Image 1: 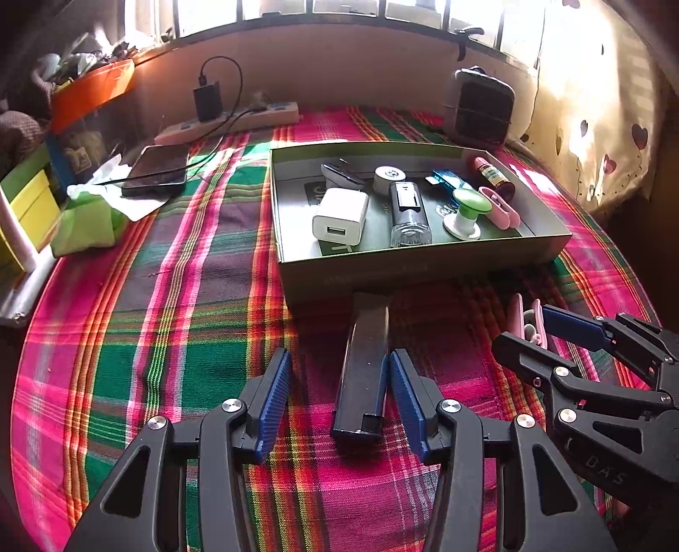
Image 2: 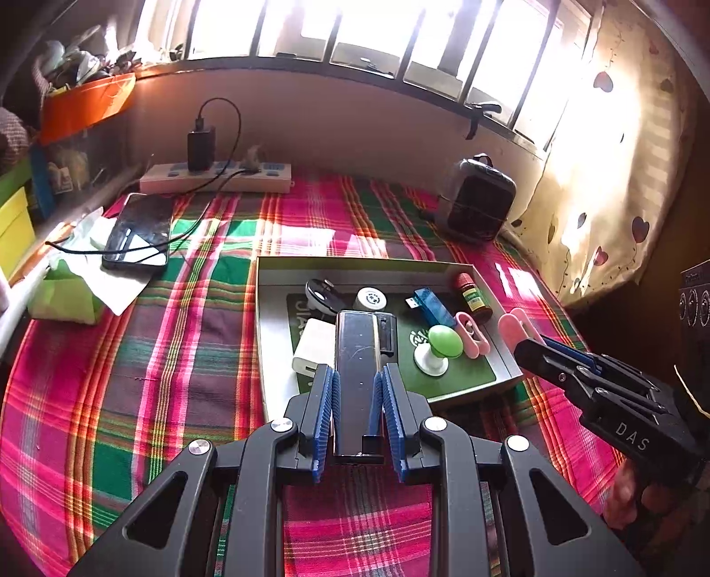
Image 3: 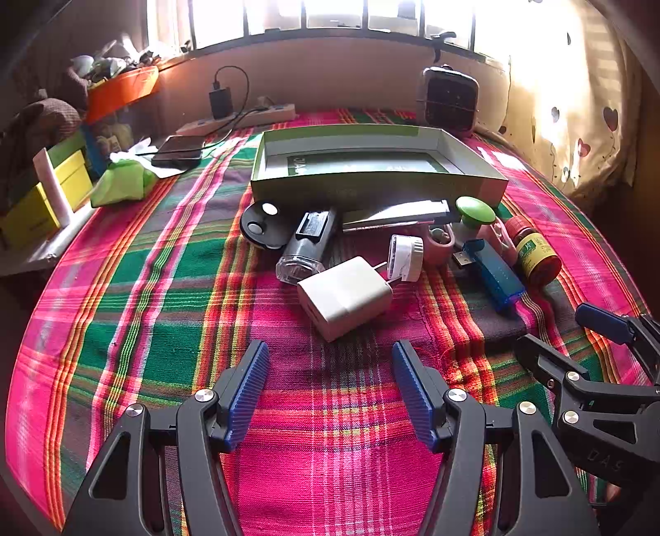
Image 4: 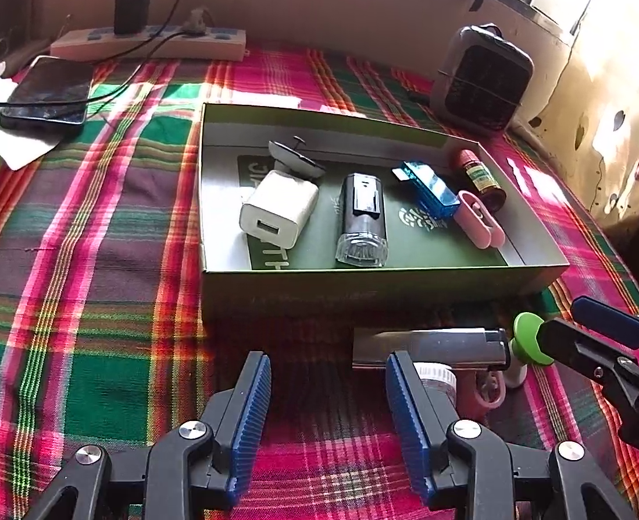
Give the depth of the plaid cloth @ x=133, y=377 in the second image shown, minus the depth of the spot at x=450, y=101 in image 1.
-157 millimeters

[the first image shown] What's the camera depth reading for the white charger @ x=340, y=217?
~163 millimeters

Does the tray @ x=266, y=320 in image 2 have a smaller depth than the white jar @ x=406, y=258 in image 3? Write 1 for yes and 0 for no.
0

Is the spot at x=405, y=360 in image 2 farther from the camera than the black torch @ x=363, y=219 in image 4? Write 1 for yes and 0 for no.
1

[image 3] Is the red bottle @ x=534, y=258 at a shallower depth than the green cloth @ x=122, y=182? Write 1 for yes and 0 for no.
1

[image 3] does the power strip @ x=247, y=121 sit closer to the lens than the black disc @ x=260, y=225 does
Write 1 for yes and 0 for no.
0

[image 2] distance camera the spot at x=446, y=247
~401 millimeters

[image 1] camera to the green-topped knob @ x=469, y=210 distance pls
~174 millimeters

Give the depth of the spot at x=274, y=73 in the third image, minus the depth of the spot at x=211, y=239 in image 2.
165 millimeters

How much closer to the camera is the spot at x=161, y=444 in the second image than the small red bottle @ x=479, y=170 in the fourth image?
140 millimeters

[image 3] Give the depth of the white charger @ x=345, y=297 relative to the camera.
~124 millimeters

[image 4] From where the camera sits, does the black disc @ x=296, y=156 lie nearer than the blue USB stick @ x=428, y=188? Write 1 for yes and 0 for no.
1

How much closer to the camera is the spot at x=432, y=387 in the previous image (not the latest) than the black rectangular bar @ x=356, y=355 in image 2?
50 millimeters

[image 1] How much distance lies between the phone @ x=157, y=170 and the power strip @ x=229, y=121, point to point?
~176 millimeters

